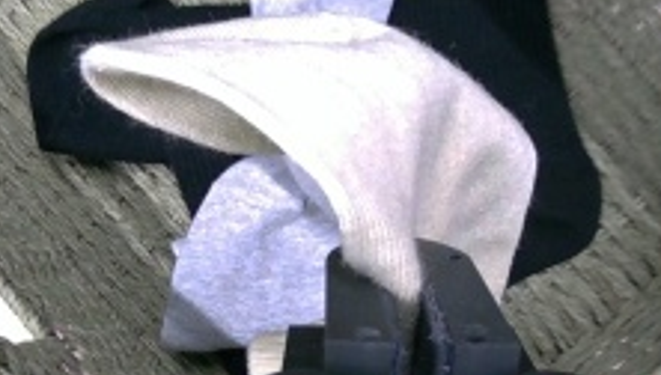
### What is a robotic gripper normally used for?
It is normally used for grasping, holding and moving objects.

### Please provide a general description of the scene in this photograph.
A dark gripper at the bottom of the view is holding a piece of soft, knitted fabric that resembles a sock. Other fabric items lie behind it on a coarse, woven surface.

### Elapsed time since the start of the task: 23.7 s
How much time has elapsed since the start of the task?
23.7 seconds

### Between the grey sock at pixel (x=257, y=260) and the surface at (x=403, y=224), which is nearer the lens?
surface at (x=403, y=224)

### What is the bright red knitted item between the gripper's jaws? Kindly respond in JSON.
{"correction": "The knitted item between the jaws is not bright red; it is off-white or cream.", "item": "soft knitted fabric, apparently a sock"}

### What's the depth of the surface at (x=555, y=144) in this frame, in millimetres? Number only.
281

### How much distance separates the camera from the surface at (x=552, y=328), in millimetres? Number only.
283

